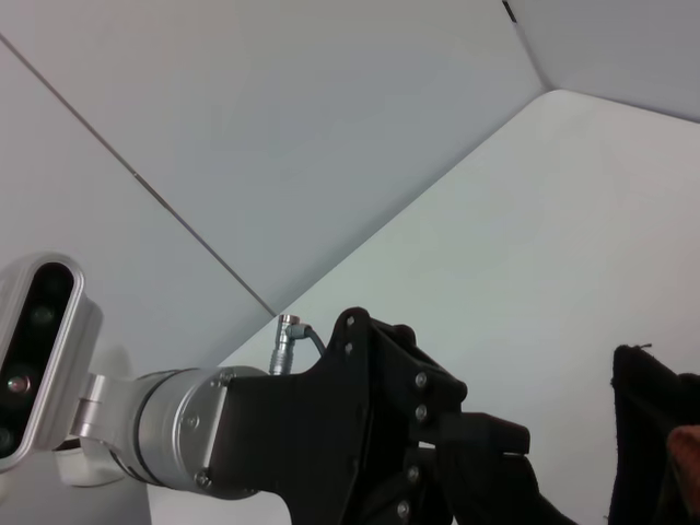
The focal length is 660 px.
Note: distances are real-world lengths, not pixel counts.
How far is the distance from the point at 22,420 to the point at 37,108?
40.8cm

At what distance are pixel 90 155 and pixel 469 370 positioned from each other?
389mm

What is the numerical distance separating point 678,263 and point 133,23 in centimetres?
48.4

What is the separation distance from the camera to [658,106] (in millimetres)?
617

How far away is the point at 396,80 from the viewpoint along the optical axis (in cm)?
69.7

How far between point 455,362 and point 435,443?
1.238 feet

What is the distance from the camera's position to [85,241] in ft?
2.102

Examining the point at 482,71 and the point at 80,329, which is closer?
the point at 80,329

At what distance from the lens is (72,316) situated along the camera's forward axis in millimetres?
269

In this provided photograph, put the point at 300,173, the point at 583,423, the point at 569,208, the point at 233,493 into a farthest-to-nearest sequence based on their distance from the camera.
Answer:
the point at 300,173
the point at 569,208
the point at 583,423
the point at 233,493

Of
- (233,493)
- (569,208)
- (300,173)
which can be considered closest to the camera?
(233,493)

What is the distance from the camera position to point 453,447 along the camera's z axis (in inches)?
6.62

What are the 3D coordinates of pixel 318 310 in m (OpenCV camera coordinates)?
(-0.042, 0.050, 0.710)

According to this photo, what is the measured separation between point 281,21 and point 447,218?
25.4 cm

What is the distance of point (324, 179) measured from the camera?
71.2cm

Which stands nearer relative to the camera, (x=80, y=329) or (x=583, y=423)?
(x=80, y=329)

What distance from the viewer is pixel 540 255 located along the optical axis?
1.888ft

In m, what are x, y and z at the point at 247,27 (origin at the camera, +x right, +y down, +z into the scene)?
(-0.102, -0.219, 0.617)

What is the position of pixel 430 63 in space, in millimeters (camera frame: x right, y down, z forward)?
(77, -212, 704)

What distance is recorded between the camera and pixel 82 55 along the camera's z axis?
0.573 meters

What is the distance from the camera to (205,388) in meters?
0.269

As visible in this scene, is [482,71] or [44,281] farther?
[482,71]

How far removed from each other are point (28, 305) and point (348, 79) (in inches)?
18.82
